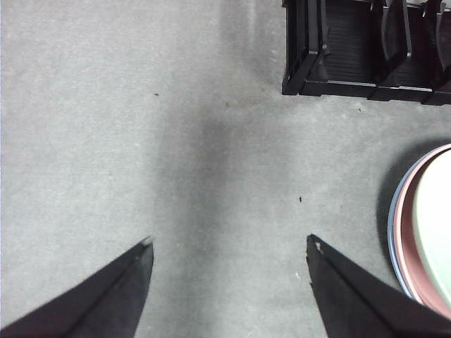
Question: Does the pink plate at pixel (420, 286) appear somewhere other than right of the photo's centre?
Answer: no

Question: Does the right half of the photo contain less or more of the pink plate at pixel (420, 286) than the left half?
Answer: more

